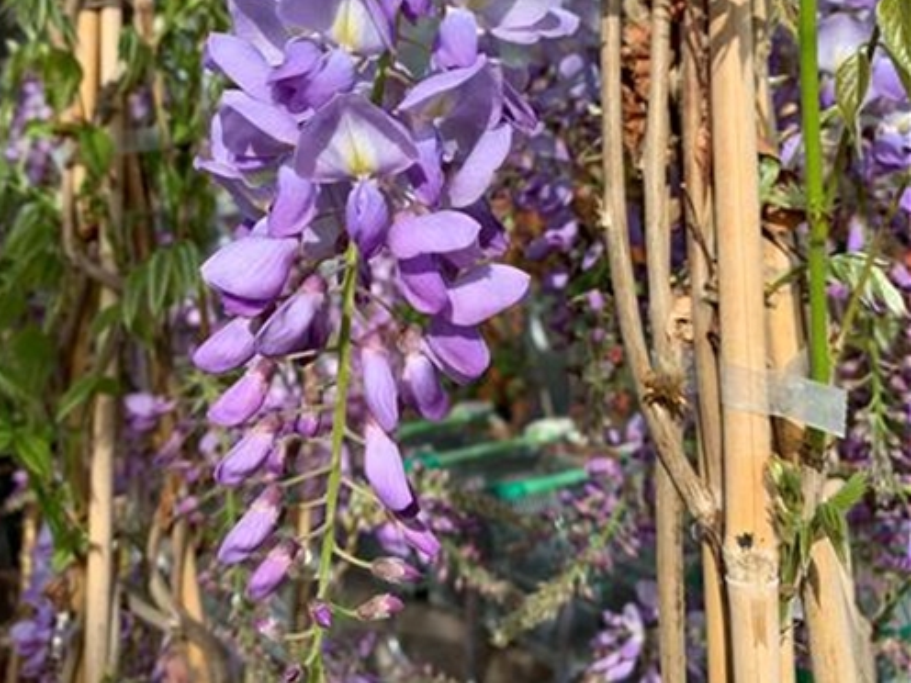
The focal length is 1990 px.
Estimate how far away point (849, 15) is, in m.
0.530
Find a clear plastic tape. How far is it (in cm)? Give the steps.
Location: (787, 397)
Opposite edges: (722, 380), (847, 414)
Size in the image = sqrt((847 - 722)^2 + (414 - 380)^2) = 130 px
Real size ≈ 2.7 cm
Distance from the camera = focal length * real size / size in the image = 1990 * 2.7 / 130 = 41.3 cm
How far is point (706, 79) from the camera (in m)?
0.440
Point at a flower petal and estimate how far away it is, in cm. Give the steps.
Location: (353, 142)
Opposite edges: (298, 145), (412, 138)
Size in the image = sqrt((412 - 298)^2 + (145 - 138)^2) = 114 px
Real size ≈ 2.2 cm
Distance from the camera = focal length * real size / size in the image = 1990 * 2.2 / 114 = 38.4 cm
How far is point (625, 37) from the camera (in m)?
0.459
